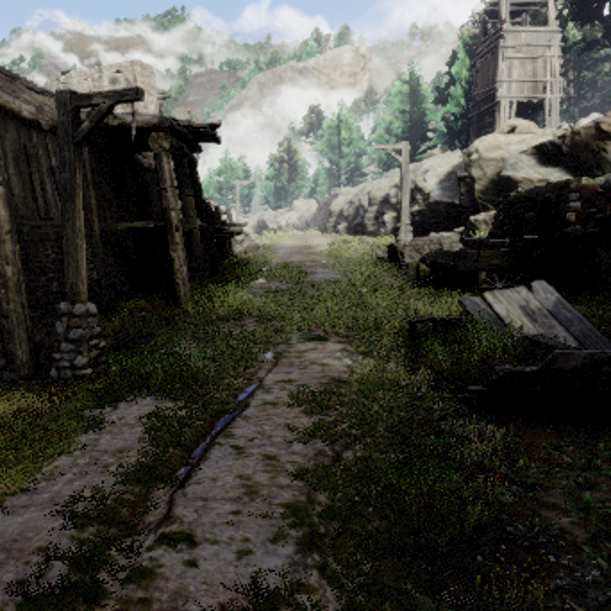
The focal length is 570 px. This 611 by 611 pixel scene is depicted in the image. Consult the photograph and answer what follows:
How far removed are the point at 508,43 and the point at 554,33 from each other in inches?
107

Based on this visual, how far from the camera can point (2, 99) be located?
10.1m

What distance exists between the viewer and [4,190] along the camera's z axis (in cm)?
931

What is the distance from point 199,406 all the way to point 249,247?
2003 cm

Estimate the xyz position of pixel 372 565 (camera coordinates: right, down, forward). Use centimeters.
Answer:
(47, 198, 446)

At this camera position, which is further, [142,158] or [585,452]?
[142,158]

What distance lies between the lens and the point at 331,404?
770 centimetres

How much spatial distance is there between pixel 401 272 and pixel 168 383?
42.3 feet

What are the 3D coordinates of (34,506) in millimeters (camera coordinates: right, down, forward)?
(-2560, 1907, 4997)

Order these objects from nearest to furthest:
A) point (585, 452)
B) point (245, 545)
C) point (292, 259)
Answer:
point (245, 545) < point (585, 452) < point (292, 259)

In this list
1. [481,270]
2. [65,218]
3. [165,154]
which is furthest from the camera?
[481,270]

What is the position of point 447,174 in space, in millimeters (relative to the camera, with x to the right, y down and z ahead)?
(7077, -6836, 31996)

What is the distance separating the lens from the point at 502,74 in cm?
3497

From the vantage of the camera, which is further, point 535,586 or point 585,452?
point 585,452

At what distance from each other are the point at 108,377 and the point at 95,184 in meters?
7.62

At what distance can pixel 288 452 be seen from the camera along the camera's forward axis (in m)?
6.28

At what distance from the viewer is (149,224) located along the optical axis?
1448 cm

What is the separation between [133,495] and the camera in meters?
5.34

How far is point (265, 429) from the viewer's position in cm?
692

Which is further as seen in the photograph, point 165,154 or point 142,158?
point 142,158

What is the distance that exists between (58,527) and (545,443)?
5.18 meters

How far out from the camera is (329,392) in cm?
806

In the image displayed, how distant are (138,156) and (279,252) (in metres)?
8.18
